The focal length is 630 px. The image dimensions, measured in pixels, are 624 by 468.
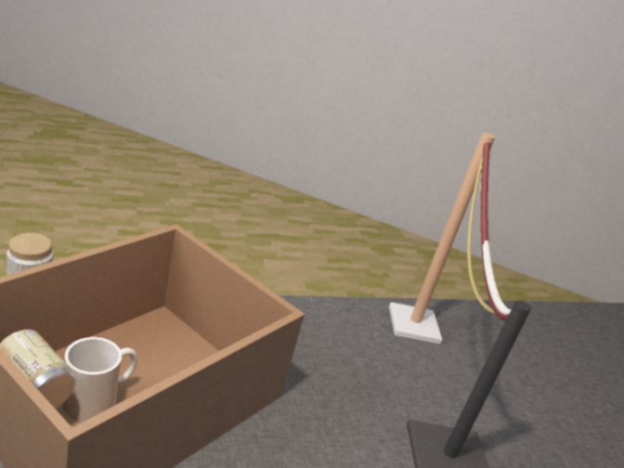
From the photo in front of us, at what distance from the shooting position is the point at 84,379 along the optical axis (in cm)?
84.2

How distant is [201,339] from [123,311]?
0.142 metres

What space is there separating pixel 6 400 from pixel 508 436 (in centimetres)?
78.9

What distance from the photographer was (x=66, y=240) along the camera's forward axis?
102.18 inches

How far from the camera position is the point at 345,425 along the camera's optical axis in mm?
1009

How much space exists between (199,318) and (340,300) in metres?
0.339

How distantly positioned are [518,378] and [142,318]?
71.9 centimetres

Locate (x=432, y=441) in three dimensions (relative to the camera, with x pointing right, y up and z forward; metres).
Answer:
(0.189, -0.327, 1.005)

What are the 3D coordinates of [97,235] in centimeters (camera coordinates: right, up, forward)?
(-92.9, -0.6, 268.3)

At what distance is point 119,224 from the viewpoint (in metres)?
2.803

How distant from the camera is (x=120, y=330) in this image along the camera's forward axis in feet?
3.503

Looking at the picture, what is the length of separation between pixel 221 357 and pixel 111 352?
0.194 meters

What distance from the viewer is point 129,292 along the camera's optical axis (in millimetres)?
1059

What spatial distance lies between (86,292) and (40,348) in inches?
6.92

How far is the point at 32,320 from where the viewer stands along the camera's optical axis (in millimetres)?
918

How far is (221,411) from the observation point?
891 millimetres

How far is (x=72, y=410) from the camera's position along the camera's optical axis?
87.4 cm

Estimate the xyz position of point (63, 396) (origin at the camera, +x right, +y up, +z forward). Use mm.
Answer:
(-330, -215, 818)
